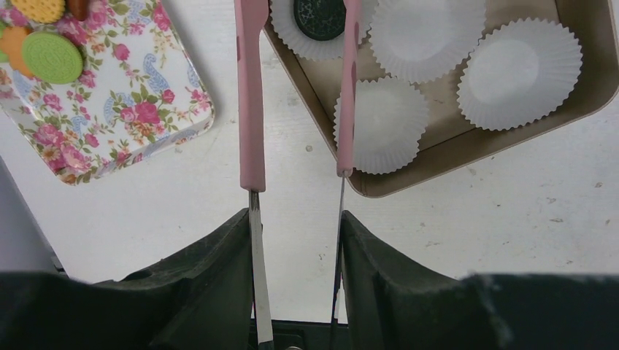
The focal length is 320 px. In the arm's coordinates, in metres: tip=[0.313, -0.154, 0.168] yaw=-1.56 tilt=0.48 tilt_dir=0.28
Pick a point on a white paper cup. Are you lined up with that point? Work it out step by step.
White paper cup: at (288, 36)
Spot straight below the gripper: (327, 128)
Offset right in the picture ≈ -0.029 m
Offset up in the picture ≈ 0.077 m
Picture right, in the arm's axes = (cos(yaw), sin(yaw)) = (cos(-1.56), sin(-1.56)) = (0.011, -1.000)
Picture up, in the arm's axes = (-sin(yaw), cos(yaw)) = (1.000, 0.011)
Move = offset right * picture right + offset up * picture up = -0.029 * (0.011, -1.000) + 0.077 * (1.000, 0.011) = (0.077, 0.030) m
Goal = tip + move = (0.313, -0.154) + (0.077, 0.030) = (0.390, -0.124) m
Length of the move = sqrt(0.077^2 + 0.030^2) = 0.083 m
Lined up (within 0.02 m)? 0.083 >= 0.02, so no
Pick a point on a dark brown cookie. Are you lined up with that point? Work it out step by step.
Dark brown cookie: at (318, 16)
Spot straight below the gripper: (327, 128)
Offset right in the picture ≈ -0.007 m
Offset up in the picture ≈ 0.091 m
Picture right, in the arm's axes = (cos(yaw), sin(yaw)) = (cos(-1.56), sin(-1.56)) = (0.011, -1.000)
Picture up, in the arm's axes = (-sin(yaw), cos(yaw)) = (1.000, 0.011)
Move = offset right * picture right + offset up * picture up = -0.007 * (0.011, -1.000) + 0.091 * (1.000, 0.011) = (0.091, 0.008) m
Goal = tip + move = (0.313, -0.154) + (0.091, 0.008) = (0.404, -0.146) m
Length of the move = sqrt(0.091^2 + 0.008^2) = 0.091 m
Lined up (within 0.02 m)? 0.091 >= 0.02, so no
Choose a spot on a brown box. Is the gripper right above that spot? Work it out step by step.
Brown box: at (447, 135)
Spot straight below the gripper: (327, 128)
Offset right in the picture ≈ 0.105 m
Offset up in the picture ≈ -0.001 m
Picture right, in the arm's axes = (cos(yaw), sin(yaw)) = (cos(-1.56), sin(-1.56)) = (0.011, -1.000)
Picture up, in the arm's axes = (-sin(yaw), cos(yaw)) = (1.000, 0.011)
Move = offset right * picture right + offset up * picture up = 0.105 * (0.011, -1.000) + (-0.001) * (1.000, 0.011) = (0.000, -0.105) m
Goal = tip + move = (0.313, -0.154) + (0.000, -0.105) = (0.313, -0.259) m
Length of the move = sqrt(0.000^2 + (-0.105)^2) = 0.105 m
Lined up (within 0.02 m)? 0.105 >= 0.02, so no
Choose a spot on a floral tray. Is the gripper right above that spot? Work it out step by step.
Floral tray: at (146, 110)
Spot straight below the gripper: (327, 128)
Offset right in the picture ≈ -0.177 m
Offset up in the picture ≈ 0.011 m
Picture right, in the arm's axes = (cos(yaw), sin(yaw)) = (cos(-1.56), sin(-1.56)) = (0.011, -1.000)
Picture up, in the arm's axes = (-sin(yaw), cos(yaw)) = (1.000, 0.011)
Move = offset right * picture right + offset up * picture up = -0.177 * (0.011, -1.000) + 0.011 * (1.000, 0.011) = (0.009, 0.177) m
Goal = tip + move = (0.313, -0.154) + (0.009, 0.177) = (0.322, 0.023) m
Length of the move = sqrt(0.009^2 + 0.177^2) = 0.177 m
Lined up (within 0.02 m)? 0.177 >= 0.02, so no
